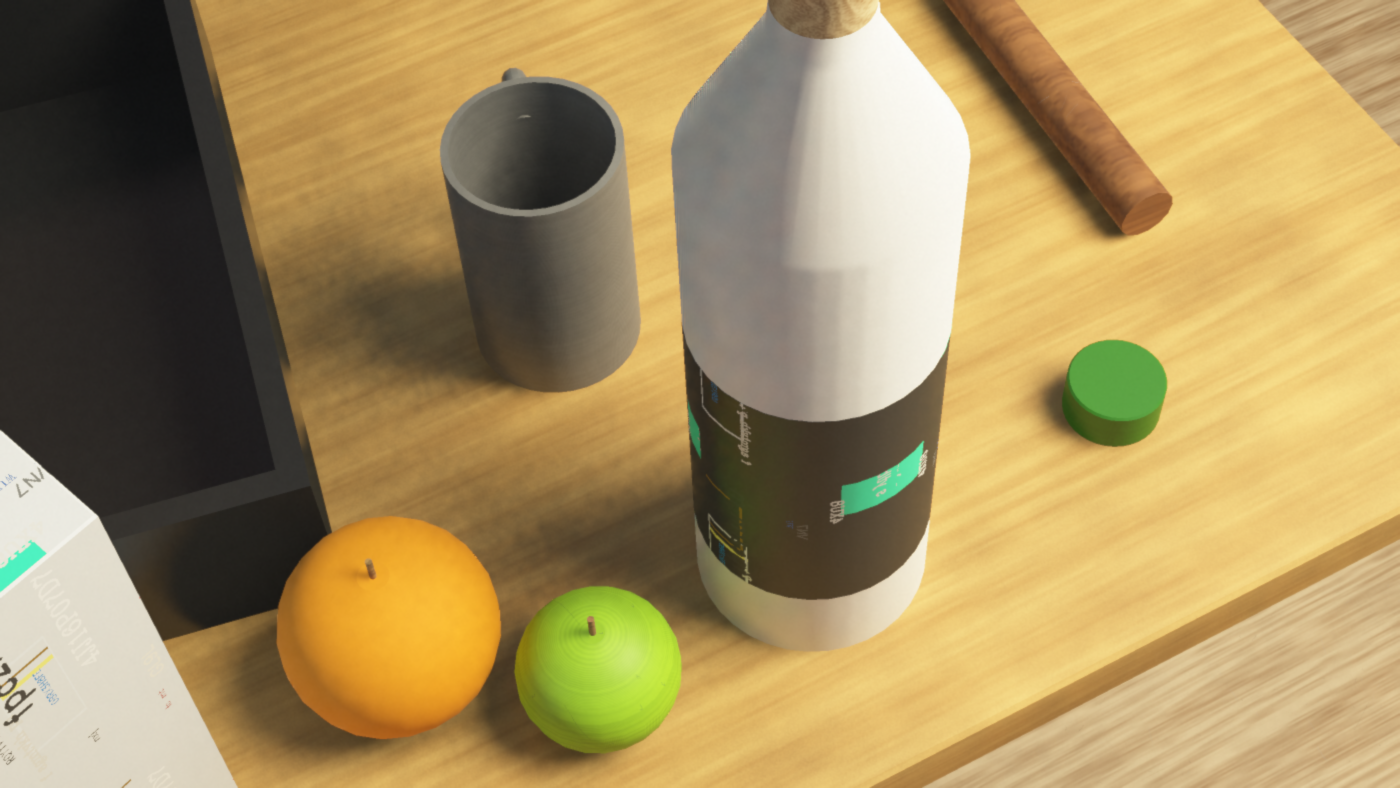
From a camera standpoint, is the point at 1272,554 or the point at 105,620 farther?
the point at 1272,554

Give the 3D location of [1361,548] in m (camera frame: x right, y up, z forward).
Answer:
(0.259, -0.060, 0.826)

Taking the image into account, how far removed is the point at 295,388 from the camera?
858 mm

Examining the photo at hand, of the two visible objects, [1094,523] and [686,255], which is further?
[1094,523]

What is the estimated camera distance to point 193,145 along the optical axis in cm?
93.8

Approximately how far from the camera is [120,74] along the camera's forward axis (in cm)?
95.7

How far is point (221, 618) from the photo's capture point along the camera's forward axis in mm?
801

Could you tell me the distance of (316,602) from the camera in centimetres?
73.0

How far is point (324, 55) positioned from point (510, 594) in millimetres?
301

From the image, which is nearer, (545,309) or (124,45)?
(545,309)

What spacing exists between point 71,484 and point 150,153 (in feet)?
0.57

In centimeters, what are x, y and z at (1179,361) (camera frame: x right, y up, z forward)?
(19.5, 1.3, 85.9)

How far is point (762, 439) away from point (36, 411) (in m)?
0.34

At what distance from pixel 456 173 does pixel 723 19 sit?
0.22 m

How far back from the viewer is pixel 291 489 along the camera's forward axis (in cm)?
74.9

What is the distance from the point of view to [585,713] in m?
0.73

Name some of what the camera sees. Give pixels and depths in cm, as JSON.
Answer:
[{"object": "cylinder", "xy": [1114, 393], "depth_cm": 82.7}]

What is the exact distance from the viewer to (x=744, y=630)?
79.4cm
